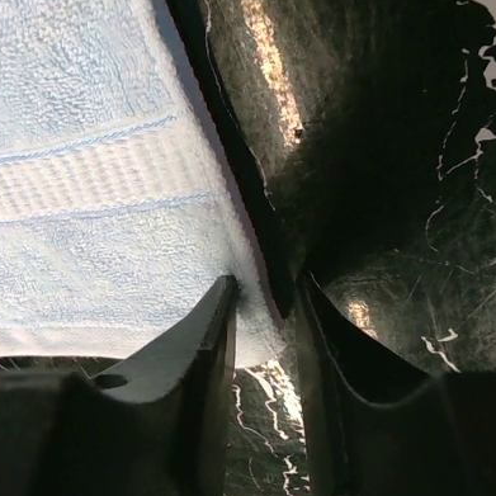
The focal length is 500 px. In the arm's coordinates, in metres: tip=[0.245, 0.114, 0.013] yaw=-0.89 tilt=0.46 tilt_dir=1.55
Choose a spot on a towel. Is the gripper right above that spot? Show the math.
Towel: at (52, 209)
Going straight down, the gripper lands at: (264, 289)
Gap right in the image ~ -0.071 m
Gap up in the image ~ 0.016 m
Image right, in the arm's axes = (cos(yaw), sin(yaw)) = (cos(-0.89), sin(-0.89)) = (0.629, -0.777)
Image up, in the arm's axes = (-sin(yaw), cos(yaw)) = (0.777, 0.629)
Move = gap right * image right + gap up * image up = -0.071 * (0.629, -0.777) + 0.016 * (0.777, 0.629) = (-0.032, 0.065) m
Goal = tip + move = (0.245, 0.114) + (-0.032, 0.065) = (0.213, 0.179) m
Length of the move = sqrt((-0.032)**2 + 0.065**2) = 0.072 m
Lined up (within 0.02 m)? 0.072 >= 0.02, so no
